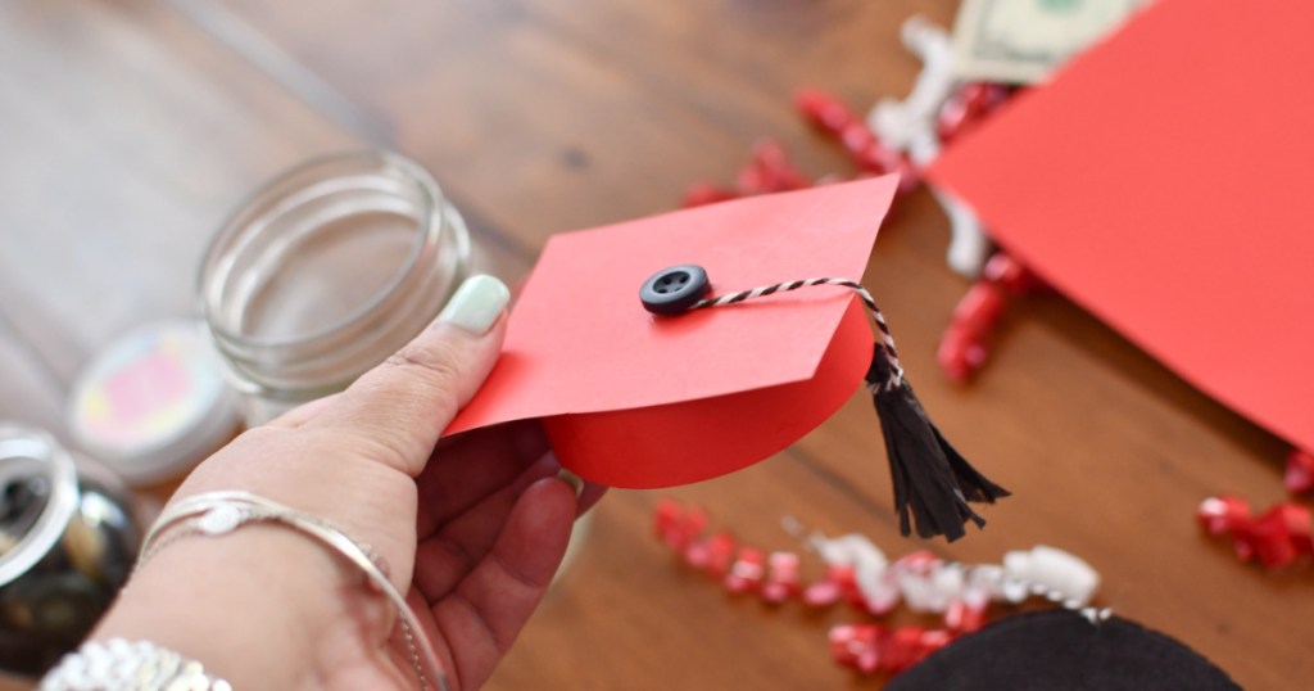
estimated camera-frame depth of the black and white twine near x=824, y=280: 34.3 cm.
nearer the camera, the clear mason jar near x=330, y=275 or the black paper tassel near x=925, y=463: The black paper tassel.
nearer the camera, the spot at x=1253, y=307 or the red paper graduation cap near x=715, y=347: The red paper graduation cap near x=715, y=347.
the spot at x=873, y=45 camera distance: 55.0 cm.
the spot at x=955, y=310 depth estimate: 47.4 cm.
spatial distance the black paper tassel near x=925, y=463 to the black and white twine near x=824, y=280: 5.1 cm.
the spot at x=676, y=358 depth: 35.3 cm.
